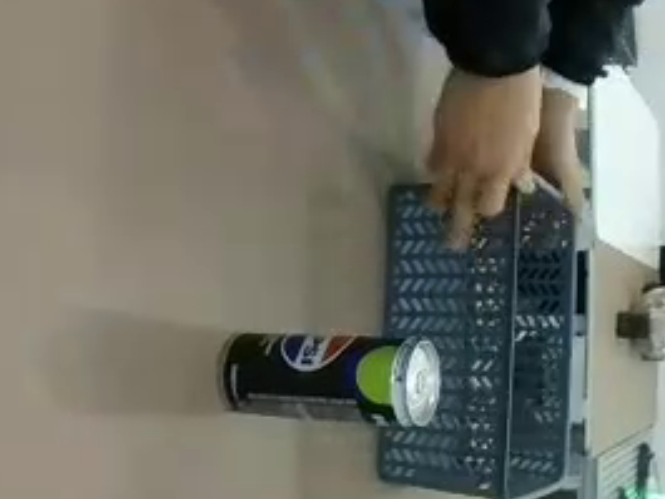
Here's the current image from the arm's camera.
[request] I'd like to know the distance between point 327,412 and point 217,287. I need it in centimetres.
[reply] 11.2
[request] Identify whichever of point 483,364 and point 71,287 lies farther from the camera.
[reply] point 483,364
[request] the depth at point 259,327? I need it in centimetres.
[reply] 64.4
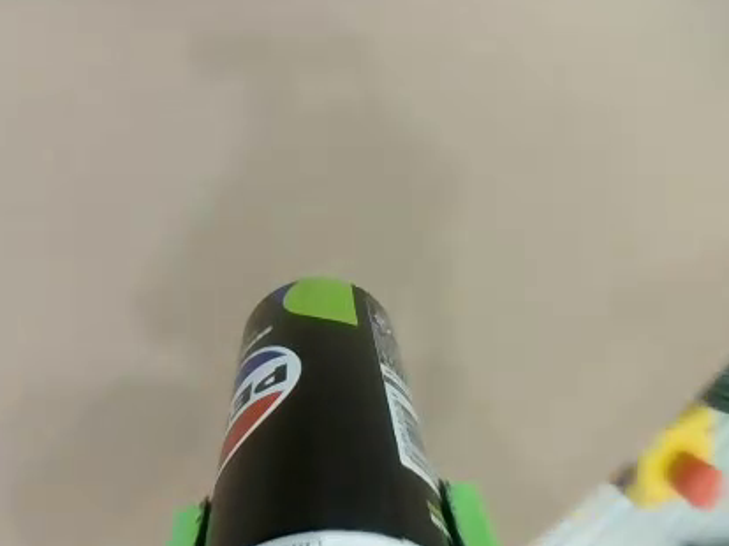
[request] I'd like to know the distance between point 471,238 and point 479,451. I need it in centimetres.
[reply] 12.0
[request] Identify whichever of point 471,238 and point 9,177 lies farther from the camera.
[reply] point 471,238
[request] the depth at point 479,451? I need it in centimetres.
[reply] 34.5
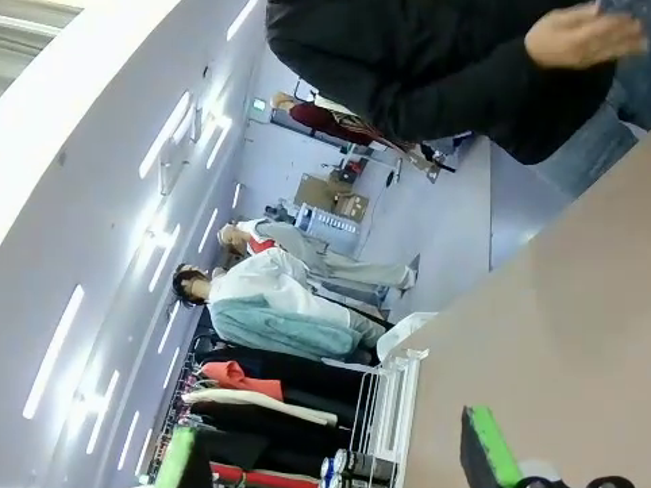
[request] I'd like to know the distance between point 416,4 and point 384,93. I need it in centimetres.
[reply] 15.6
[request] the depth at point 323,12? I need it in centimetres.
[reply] 73.6
